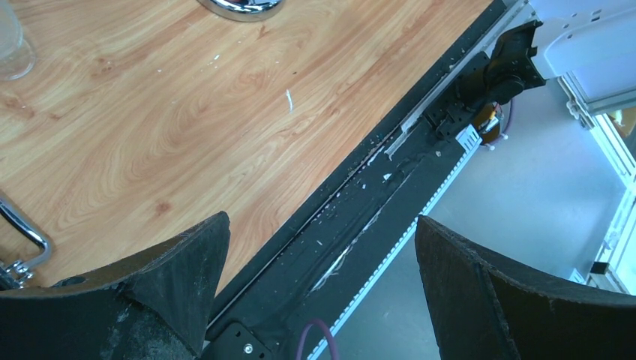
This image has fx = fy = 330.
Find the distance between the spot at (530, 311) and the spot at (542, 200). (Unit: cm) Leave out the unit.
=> 68.2
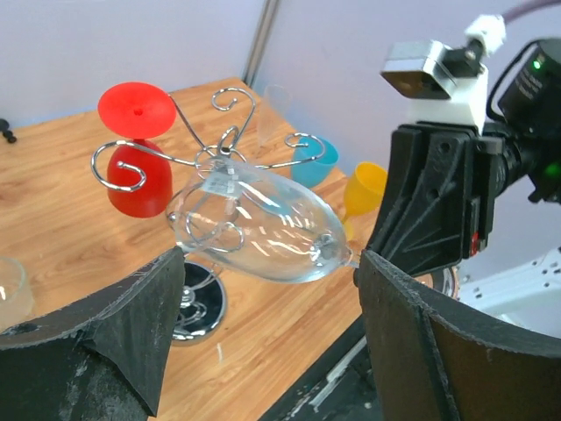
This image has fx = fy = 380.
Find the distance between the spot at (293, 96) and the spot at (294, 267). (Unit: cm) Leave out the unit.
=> 92.0
